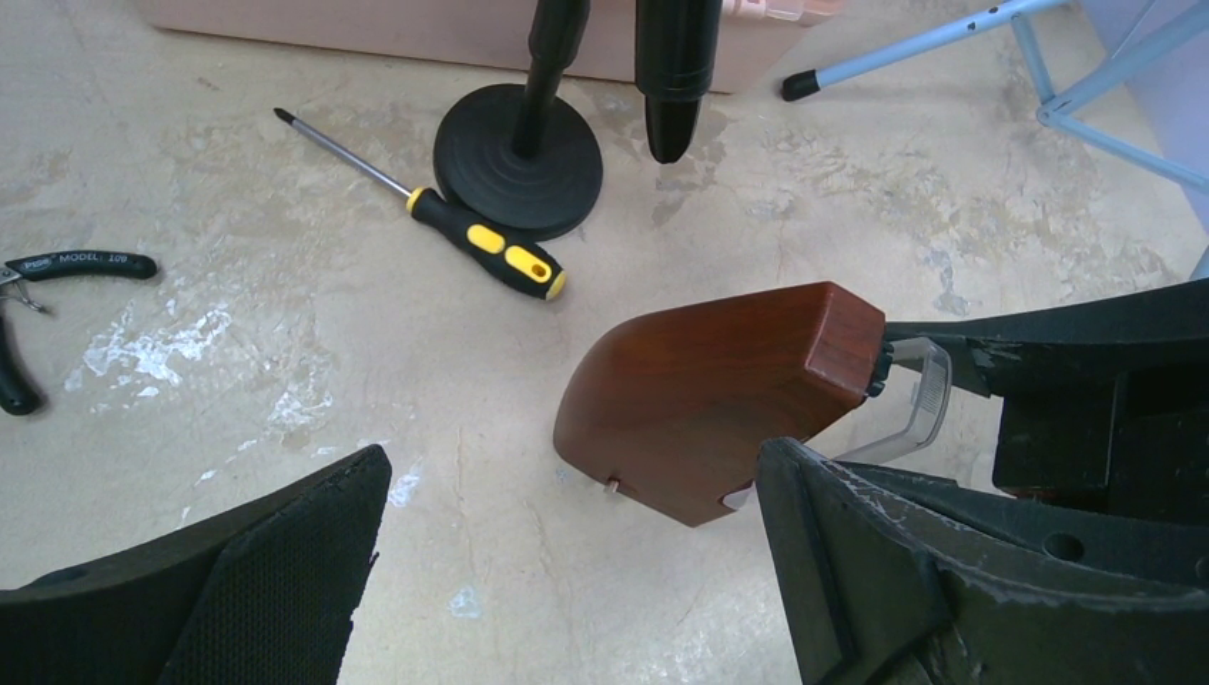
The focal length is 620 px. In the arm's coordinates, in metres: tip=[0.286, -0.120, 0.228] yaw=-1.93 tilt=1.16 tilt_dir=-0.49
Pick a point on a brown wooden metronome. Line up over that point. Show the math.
Brown wooden metronome: pixel (723, 374)
Going straight down, the gripper lands at: (491, 505)
Offset right in the picture: about 0.067 m
Offset up in the picture: about 0.039 m
Picture right, in the arm's axes = (cos(yaw), sin(yaw)) = (cos(-1.93), sin(-1.93)) = (-0.352, -0.936)
Picture up, in the arm's axes = (-sin(yaw), cos(yaw)) = (0.936, -0.352)
Move = offset right * picture right + offset up * picture up = 0.067 * (-0.352, -0.936) + 0.039 * (0.936, -0.352) = (0.013, -0.076) m
Target = tip + move = (0.286, -0.120) + (0.013, -0.076) = (0.299, -0.196) m
Length of the move = sqrt(0.013^2 + (-0.076)^2) = 0.077 m
Already lined up (within 0.02 m)? 0.077 >= 0.02, so no
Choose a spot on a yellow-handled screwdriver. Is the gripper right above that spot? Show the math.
Yellow-handled screwdriver: pixel (509, 256)
Going straight down, the gripper lands at: (491, 505)
Offset right in the picture: about 0.000 m
Offset up in the picture: about 0.138 m
Picture right, in the arm's axes = (cos(yaw), sin(yaw)) = (cos(-1.93), sin(-1.93)) = (-0.352, -0.936)
Picture up, in the arm's axes = (-sin(yaw), cos(yaw)) = (0.936, -0.352)
Move = offset right * picture right + offset up * picture up = 0.000 * (-0.352, -0.936) + 0.138 * (0.936, -0.352) = (0.129, -0.049) m
Target = tip + move = (0.286, -0.120) + (0.129, -0.049) = (0.415, -0.169) m
Length of the move = sqrt(0.129^2 + (-0.049)^2) = 0.138 m
Lined up (within 0.02 m)? 0.138 >= 0.02, so no
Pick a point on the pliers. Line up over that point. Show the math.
Pliers: pixel (81, 263)
Going straight down, the gripper lands at: (491, 505)
Offset right in the picture: about -0.215 m
Offset up in the picture: about 0.114 m
Picture right, in the arm's axes = (cos(yaw), sin(yaw)) = (cos(-1.93), sin(-1.93)) = (-0.352, -0.936)
Picture up, in the arm's axes = (-sin(yaw), cos(yaw)) = (0.936, -0.352)
Move = offset right * picture right + offset up * picture up = -0.215 * (-0.352, -0.936) + 0.114 * (0.936, -0.352) = (0.182, 0.161) m
Target = tip + move = (0.286, -0.120) + (0.182, 0.161) = (0.468, 0.041) m
Length of the move = sqrt(0.182^2 + 0.161^2) = 0.243 m
Already lined up (within 0.02 m)? 0.243 >= 0.02, so no
